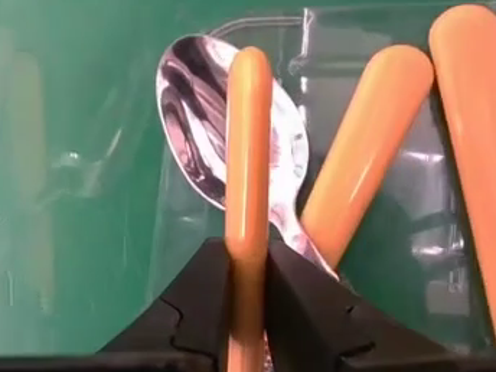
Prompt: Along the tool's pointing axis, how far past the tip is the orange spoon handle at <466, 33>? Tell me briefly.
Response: That'd be 1.5 inches.

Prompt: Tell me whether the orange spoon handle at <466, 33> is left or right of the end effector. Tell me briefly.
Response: Looks like right.

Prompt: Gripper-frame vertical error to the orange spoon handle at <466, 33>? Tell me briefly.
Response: Shift 1.9 inches up.

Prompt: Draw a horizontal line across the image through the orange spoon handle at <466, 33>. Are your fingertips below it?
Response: Yes.

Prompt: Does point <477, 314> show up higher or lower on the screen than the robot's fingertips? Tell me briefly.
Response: In the picture, point <477, 314> appears lower than the robot's fingertips.

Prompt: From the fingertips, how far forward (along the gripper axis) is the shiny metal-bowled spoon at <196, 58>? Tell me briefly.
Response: About 2.0 inches, forward only.

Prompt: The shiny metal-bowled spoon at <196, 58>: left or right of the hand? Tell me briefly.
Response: That's left.

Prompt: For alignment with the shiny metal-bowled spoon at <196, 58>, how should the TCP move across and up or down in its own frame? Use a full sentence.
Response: The gripper should go 0.5 inches to the left and 1.6 inches up.

